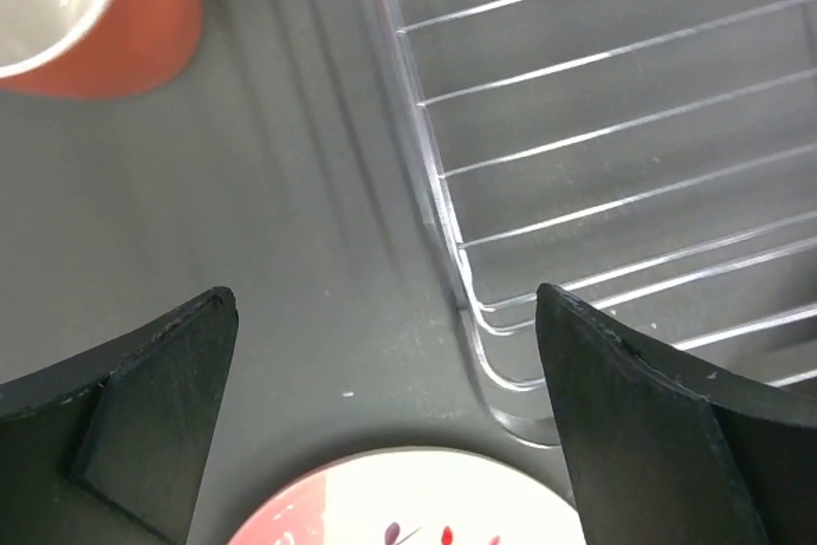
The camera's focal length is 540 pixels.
Is the white plate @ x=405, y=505 leftwards compared to the claw?

Nope.

What's the camera's distance to the white plate?

Around 9.9 in.

